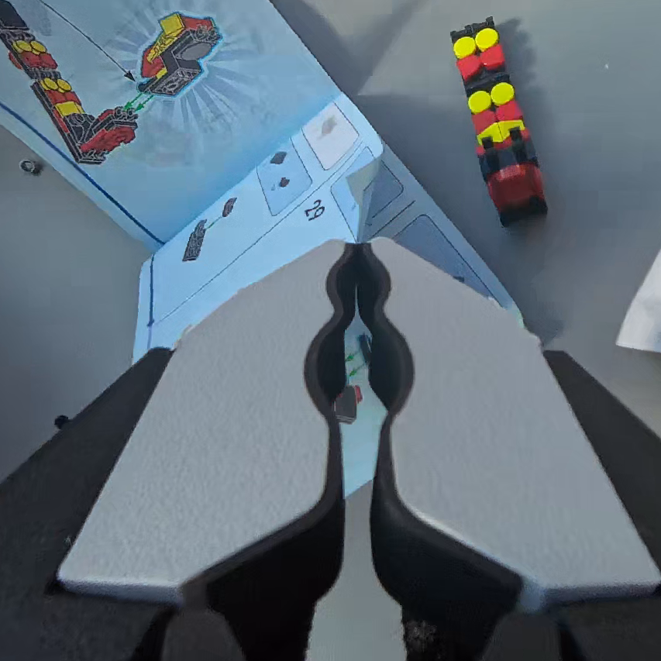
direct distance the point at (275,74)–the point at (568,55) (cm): 10.4
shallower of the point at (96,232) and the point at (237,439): point at (237,439)
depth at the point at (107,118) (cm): 21.3
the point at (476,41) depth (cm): 21.7
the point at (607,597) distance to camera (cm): 6.3
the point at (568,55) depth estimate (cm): 21.2
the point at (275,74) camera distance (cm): 21.6
